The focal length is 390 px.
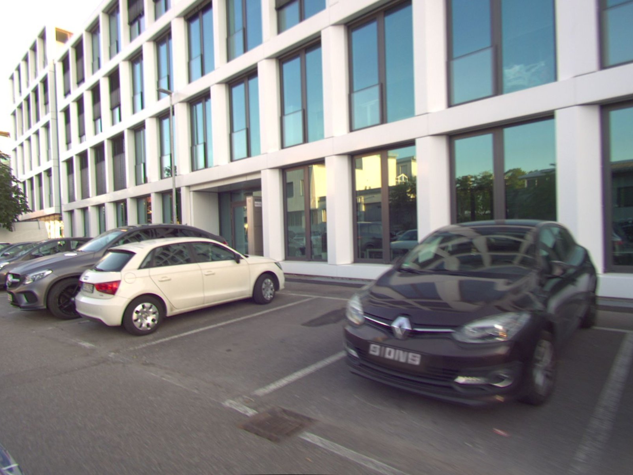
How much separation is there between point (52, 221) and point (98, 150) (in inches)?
437

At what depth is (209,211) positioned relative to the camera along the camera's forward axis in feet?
54.0

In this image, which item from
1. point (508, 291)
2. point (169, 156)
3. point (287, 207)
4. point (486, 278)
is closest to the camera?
point (508, 291)

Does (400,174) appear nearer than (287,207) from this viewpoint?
No

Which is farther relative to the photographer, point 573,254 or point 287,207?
point 287,207

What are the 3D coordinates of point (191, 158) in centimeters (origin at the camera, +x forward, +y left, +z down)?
(1612, 520, -321)

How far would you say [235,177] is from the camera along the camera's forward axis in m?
13.6

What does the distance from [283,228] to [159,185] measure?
25.7 feet

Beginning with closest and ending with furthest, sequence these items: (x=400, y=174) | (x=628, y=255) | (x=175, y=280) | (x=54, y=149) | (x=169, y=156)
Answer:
(x=175, y=280), (x=628, y=255), (x=169, y=156), (x=54, y=149), (x=400, y=174)

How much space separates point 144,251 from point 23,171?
38.7 meters

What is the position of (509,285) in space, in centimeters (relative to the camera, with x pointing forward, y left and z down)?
(354, -166, 40)

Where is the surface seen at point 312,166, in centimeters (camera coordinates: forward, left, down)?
(1171, 13, -206)

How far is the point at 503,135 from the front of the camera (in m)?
8.31

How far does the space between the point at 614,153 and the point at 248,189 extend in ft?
37.3

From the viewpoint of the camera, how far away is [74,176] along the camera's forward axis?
81.4 ft

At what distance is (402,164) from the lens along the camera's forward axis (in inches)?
2222

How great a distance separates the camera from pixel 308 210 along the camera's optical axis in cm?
1187

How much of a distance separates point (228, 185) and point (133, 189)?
24.6 ft

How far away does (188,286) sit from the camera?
6.44 metres

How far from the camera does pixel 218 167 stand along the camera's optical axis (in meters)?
14.1

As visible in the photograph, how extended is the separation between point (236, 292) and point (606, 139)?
7026 millimetres

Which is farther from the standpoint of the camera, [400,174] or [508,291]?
[400,174]

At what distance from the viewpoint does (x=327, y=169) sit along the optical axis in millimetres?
10835
